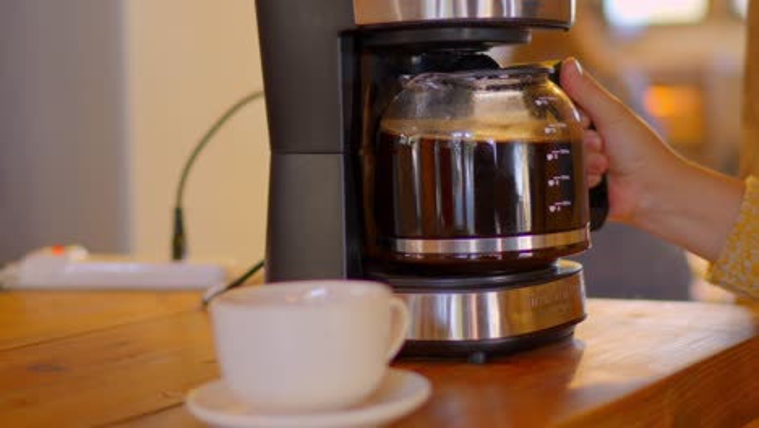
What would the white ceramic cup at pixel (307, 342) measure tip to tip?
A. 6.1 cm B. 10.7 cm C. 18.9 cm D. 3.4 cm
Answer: B. 10.7 cm
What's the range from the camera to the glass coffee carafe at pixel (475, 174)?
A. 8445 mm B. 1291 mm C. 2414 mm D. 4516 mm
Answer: B. 1291 mm
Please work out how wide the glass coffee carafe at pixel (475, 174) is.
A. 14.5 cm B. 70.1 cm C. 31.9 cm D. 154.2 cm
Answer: A. 14.5 cm
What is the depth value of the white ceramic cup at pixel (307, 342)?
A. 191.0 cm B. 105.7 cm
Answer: B. 105.7 cm
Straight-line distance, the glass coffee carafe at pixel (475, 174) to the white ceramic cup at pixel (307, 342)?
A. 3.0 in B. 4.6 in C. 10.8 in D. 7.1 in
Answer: C. 10.8 in
